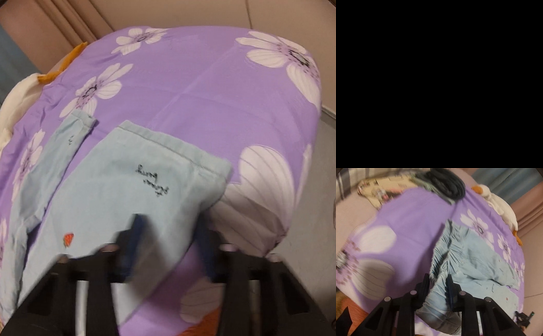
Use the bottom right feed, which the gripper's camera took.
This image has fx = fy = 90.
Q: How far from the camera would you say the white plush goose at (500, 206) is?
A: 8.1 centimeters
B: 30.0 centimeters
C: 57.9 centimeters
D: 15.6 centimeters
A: C
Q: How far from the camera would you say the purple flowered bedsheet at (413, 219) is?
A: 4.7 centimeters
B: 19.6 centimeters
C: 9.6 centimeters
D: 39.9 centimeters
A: B
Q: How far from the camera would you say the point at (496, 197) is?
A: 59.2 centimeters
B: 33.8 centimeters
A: A
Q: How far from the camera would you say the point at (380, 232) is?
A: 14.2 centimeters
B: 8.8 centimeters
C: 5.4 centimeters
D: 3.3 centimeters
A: A
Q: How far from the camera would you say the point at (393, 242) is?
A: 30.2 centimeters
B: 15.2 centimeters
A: B
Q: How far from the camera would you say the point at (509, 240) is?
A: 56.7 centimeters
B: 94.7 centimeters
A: A
